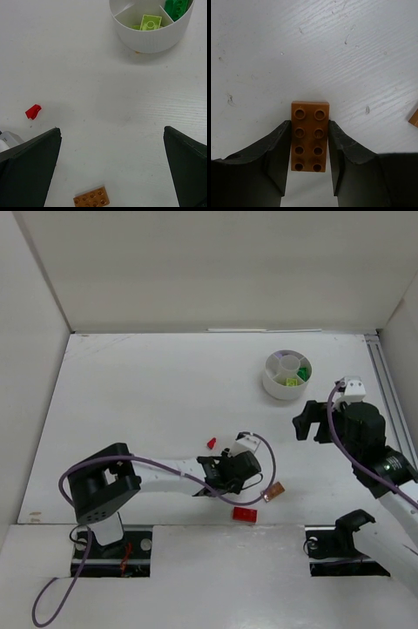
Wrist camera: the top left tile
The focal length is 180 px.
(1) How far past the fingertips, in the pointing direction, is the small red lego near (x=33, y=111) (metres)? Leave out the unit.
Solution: 0.165
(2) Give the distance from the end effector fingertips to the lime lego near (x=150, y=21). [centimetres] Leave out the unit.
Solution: 23.5
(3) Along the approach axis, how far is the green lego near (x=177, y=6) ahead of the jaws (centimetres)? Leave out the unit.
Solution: 26.5
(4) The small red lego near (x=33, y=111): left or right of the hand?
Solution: left
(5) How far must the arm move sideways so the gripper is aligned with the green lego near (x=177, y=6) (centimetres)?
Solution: right 11.4
